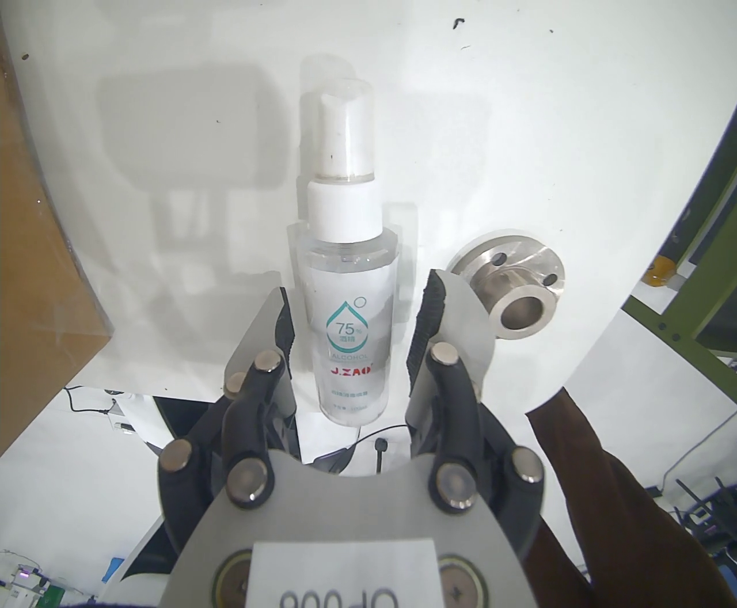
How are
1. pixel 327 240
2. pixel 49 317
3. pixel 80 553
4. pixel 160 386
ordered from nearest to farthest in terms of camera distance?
pixel 327 240
pixel 49 317
pixel 160 386
pixel 80 553

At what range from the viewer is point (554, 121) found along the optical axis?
0.099m

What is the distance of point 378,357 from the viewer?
0.120 metres

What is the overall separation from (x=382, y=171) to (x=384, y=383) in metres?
0.094

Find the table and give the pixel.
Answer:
(519, 114)

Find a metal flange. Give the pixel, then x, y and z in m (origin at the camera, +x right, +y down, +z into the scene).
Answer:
[509, 287], at (0.067, -0.004, 0.117)

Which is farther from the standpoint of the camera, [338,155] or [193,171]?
[193,171]

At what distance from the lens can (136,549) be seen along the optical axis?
44.8 cm

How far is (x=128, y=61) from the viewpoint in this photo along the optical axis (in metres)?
0.091

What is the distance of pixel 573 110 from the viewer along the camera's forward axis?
0.097m

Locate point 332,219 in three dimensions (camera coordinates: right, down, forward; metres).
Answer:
(-0.008, -0.026, 0.095)

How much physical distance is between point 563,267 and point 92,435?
181.1 centimetres

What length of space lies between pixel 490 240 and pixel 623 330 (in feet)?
3.928

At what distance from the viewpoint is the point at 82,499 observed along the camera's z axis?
1510mm

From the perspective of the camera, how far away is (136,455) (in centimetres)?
127.8

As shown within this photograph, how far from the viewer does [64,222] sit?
124mm

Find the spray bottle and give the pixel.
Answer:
(346, 270)

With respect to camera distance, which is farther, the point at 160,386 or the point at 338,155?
the point at 160,386

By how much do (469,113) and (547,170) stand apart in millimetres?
42

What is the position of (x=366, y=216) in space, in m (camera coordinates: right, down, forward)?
(0.004, -0.028, 0.096)
